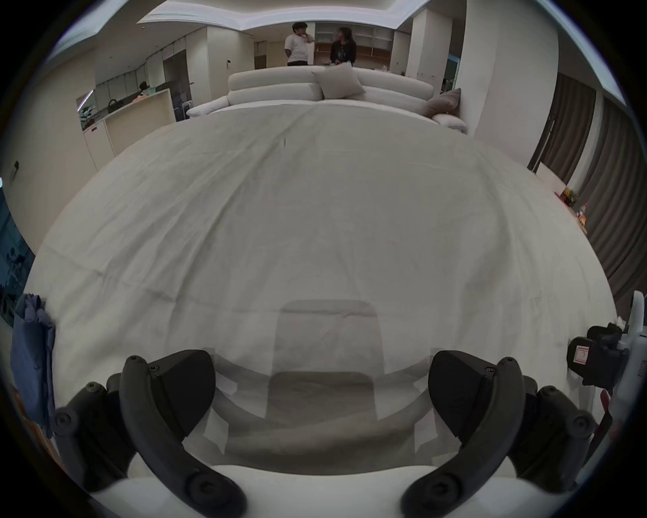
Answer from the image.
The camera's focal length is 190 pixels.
[INFO] point (318, 375) z-depth: 10 centimetres
[INFO] point (400, 264) distance from viewpoint: 19 centimetres
[INFO] farthest of point (338, 343) and point (452, 264): point (452, 264)
[INFO] more distant of point (263, 330) / point (303, 385): point (263, 330)
[INFO] range point (303, 385) to point (318, 375): 1 centimetre
